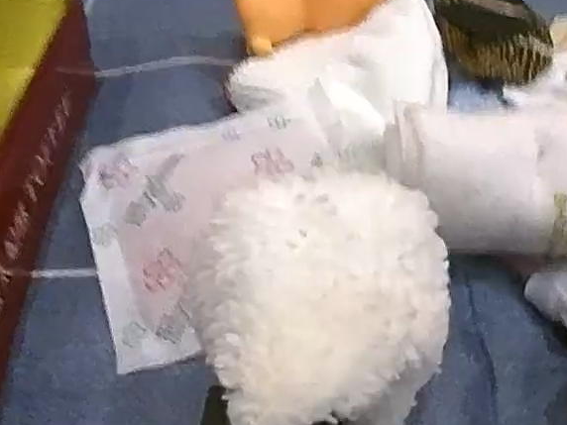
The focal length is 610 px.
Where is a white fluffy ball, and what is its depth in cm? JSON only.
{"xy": [323, 316], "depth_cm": 10.7}
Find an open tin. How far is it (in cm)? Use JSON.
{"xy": [31, 252], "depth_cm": 20.4}
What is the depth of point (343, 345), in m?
0.106
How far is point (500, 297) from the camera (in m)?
0.198
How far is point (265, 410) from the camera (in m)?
0.101
